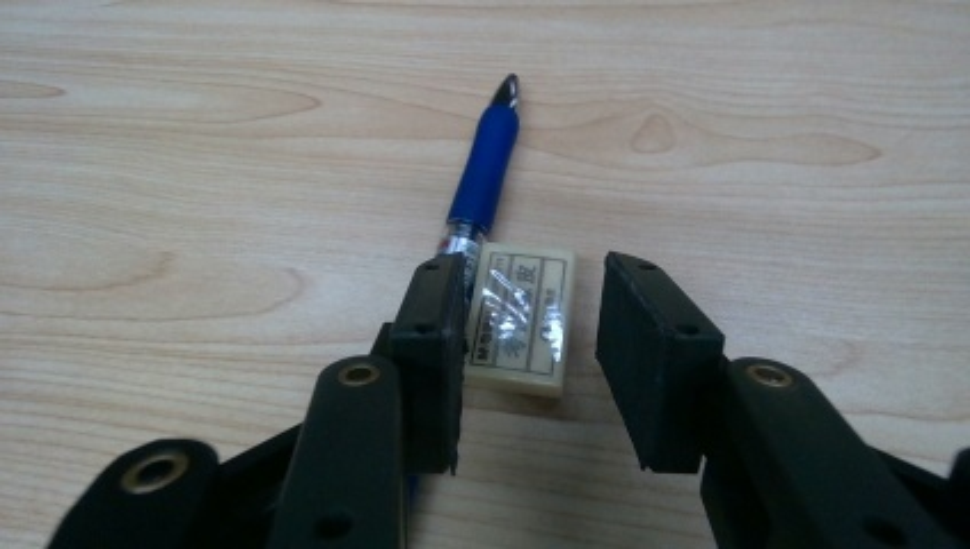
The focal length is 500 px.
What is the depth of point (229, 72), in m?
0.172
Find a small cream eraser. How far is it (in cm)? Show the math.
Pixel: (520, 319)
Endpoints: (512, 388), (527, 247)
Size in the image = √((527 - 512)² + (388 - 247)²) = 142 px
Physical size ≈ 3.2 cm
Distance = focal length · physical size / size in the image = 500 · 3.2 / 142 = 11.3 cm
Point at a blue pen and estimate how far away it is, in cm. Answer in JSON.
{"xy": [481, 181], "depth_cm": 13.0}
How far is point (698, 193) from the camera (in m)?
0.132
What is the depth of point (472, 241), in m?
0.121
